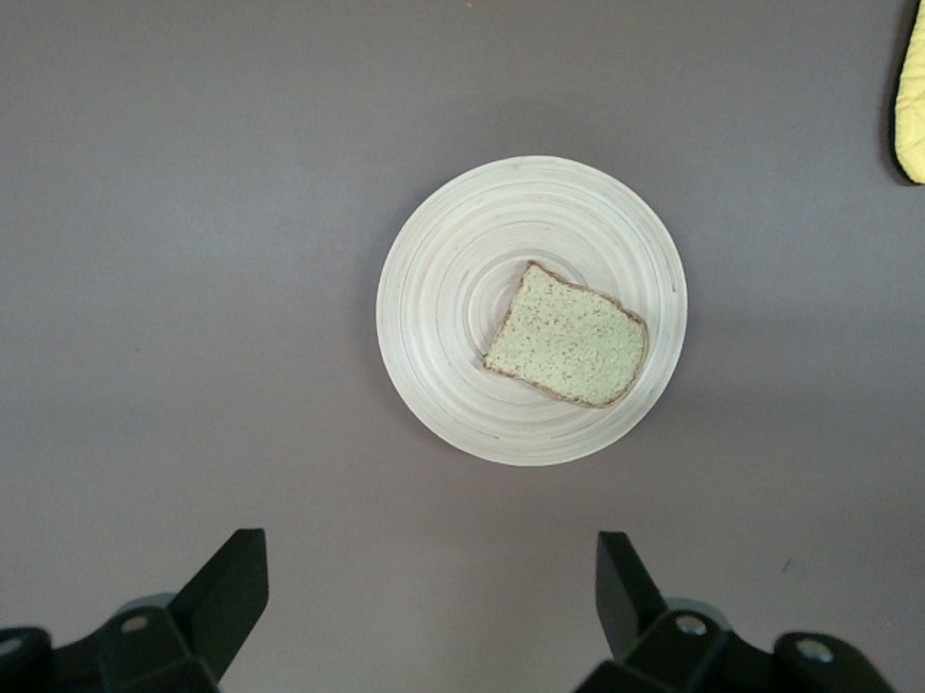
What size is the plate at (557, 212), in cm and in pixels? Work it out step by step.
True size ≈ 30.3 cm
Opposite edges: (531, 156), (531, 465)
Apparent size = 465 - 156 = 309 px
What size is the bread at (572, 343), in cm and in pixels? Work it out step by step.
True size ≈ 14.0 cm
Opposite edges: (508, 313), (637, 374)
Apparent size = sqrt((637 - 508)^2 + (374 - 313)^2) = 143 px
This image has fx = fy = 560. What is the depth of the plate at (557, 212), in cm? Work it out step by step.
Depth = focal length * true size / apparent size = 560 * 30.3 / 309 = 54.9 cm
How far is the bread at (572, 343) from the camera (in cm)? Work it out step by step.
Depth = focal length * true size / apparent size = 560 * 14.0 / 143 = 54.8 cm
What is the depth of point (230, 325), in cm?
58.8
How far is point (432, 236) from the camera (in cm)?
54.5
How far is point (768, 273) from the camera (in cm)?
57.6
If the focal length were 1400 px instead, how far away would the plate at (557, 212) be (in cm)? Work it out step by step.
Depth = focal length * true size / apparent size = 1400 * 30.3 / 309 = 137.3 cm
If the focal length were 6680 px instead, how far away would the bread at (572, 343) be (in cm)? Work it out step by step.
Depth = focal length * true size / apparent size = 6680 * 14.0 / 143 = 654.0 cm
